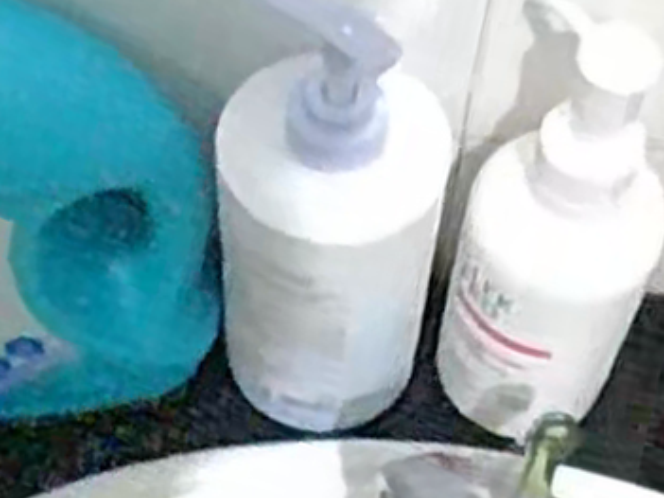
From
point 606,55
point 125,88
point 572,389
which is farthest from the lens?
point 572,389

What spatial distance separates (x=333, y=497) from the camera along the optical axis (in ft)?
1.881

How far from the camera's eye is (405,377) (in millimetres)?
598

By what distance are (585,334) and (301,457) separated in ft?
0.418

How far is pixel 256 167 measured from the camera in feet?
1.556

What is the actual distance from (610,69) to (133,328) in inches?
9.14

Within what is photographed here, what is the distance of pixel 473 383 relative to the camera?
0.570 m

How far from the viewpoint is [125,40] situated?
48.3 centimetres

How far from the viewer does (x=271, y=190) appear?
0.471 meters

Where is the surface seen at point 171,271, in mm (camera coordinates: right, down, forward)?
(-64, 9, 551)

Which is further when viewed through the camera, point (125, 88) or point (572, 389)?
point (572, 389)

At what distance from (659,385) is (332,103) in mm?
300

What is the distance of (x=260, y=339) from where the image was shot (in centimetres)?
56.4

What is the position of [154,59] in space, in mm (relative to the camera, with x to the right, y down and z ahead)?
(-64, -68, 491)

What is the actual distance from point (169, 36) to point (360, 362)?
0.524 ft

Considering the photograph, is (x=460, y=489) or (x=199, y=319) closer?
(x=460, y=489)

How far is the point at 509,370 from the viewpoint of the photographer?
555 millimetres

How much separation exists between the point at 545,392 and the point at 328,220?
145 millimetres

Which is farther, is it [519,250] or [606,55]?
[519,250]

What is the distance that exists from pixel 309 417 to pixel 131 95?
0.169 metres

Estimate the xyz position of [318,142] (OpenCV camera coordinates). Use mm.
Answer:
(-5, -36, 468)

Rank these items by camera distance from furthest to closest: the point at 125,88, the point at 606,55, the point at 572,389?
the point at 572,389, the point at 125,88, the point at 606,55

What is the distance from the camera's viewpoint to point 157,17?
0.483 meters
